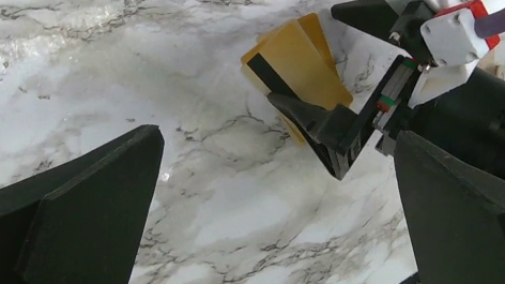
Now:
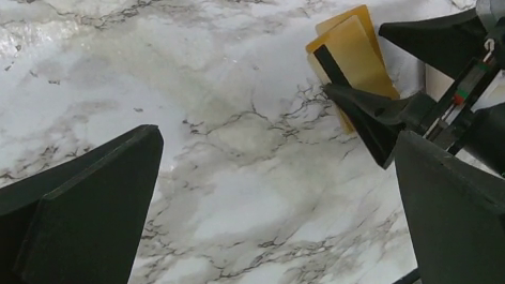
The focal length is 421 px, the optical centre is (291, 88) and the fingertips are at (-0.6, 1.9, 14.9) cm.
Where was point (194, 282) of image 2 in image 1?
out of view
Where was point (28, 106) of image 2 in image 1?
[19, 122]
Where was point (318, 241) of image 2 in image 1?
[322, 242]
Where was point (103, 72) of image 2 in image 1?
[92, 84]
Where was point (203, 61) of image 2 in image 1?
[194, 67]
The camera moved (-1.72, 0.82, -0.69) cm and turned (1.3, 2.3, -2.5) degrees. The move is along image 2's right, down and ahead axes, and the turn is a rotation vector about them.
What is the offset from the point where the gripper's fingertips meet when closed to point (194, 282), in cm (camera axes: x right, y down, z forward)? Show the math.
Match in image 1: out of view, so can't triangulate
Depth by eye ≈ 31.5 cm
Right of the camera ≈ -7.4 cm
Down from the camera ≈ 14.6 cm
From the fingertips = (right, down, depth) - fingertips = (-7.4, 14.6, 31.5) - (-0.6, 1.9, 14.9) = (-6.8, 12.7, 16.6) cm
If I closed now, would that point be between the fingertips? no
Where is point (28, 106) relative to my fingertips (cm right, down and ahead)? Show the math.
Match in image 1: (19, 122)
Lens distortion: small
Corrected for the turn = (19, 122) rotated by (-1.3, -2.3, 2.5) degrees = (-8, 120)
Parallax in x = -8 - 28 = -36 px
Pixels from centre = -8 - 291 = -299 px
Depth = (focal length · move right - pixels from centre · move ahead) / parallax = (421 · (-1.72) - (-299) · (-0.69)) / (-36) = (-724.12 - 206.31) / (-36) = -930.43 / (-36) = 25.8 cm
Right of the camera ≈ -16.4 cm
Down from the camera ≈ 1.1 cm
From the fingertips = (right, down, depth) - fingertips = (-16.4, 1.1, 25.8) - (-0.6, 1.9, 14.9) = (-15.8, -0.8, 10.9) cm
If I closed now, would that point be between the fingertips? no
